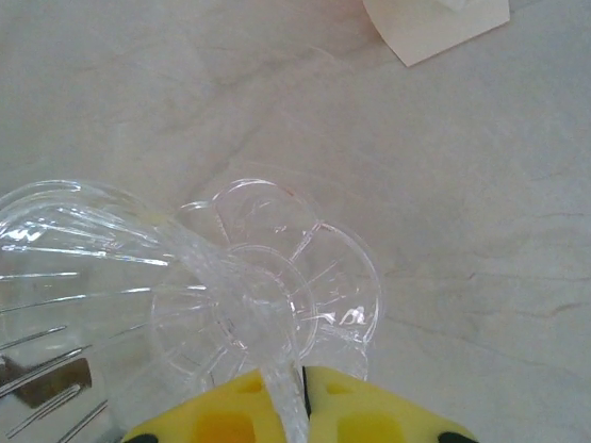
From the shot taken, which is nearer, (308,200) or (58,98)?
(308,200)

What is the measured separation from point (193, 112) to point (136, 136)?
0.125 ft

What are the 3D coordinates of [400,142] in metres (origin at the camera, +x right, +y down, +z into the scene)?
(0.048, -0.036, 0.193)

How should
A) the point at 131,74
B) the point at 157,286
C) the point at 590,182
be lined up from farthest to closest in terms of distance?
the point at 131,74
the point at 157,286
the point at 590,182

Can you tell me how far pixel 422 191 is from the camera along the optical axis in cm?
19.0

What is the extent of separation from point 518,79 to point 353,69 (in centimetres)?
7.1

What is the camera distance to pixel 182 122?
227mm

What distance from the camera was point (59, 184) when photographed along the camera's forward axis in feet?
0.820

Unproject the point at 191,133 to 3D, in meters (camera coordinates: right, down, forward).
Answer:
(-0.056, -0.047, 0.226)

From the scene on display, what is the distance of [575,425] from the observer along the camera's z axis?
17.2 centimetres

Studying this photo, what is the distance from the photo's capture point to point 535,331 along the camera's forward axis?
177 millimetres

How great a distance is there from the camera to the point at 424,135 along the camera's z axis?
190mm

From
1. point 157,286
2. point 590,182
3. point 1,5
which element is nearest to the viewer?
point 590,182

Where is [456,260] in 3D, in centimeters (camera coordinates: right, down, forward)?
(7.1, 1.7, 18.6)

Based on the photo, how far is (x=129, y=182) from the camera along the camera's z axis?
0.238 meters

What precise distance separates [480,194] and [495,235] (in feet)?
0.063

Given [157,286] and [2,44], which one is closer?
[157,286]

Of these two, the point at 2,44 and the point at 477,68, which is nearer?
the point at 477,68

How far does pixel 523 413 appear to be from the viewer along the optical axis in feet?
0.584

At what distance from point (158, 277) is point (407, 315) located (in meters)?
0.119

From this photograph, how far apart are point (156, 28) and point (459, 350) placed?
228 mm

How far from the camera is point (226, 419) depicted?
0.069 metres
